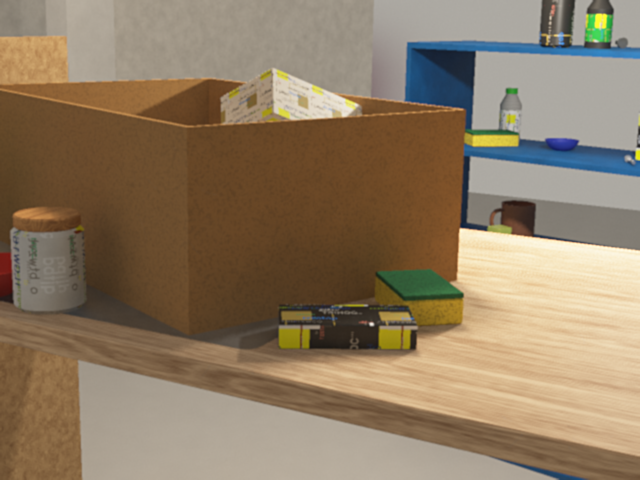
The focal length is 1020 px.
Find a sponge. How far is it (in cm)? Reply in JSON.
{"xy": [421, 295], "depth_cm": 111.4}
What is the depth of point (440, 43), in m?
2.333
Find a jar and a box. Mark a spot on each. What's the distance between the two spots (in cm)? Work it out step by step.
Jar: pixel (48, 260), depth ≈ 111.8 cm
Box: pixel (347, 327), depth ≈ 103.6 cm
Difference across the image ≈ 33.3 cm
Depth difference = 111.8 - 103.6 = 8.2 cm
Total distance = √(difference across the image² + depth difference²) = √(33.3² + 8.2²) = 34.3 cm
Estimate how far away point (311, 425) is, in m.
2.578
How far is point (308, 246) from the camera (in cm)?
115.3
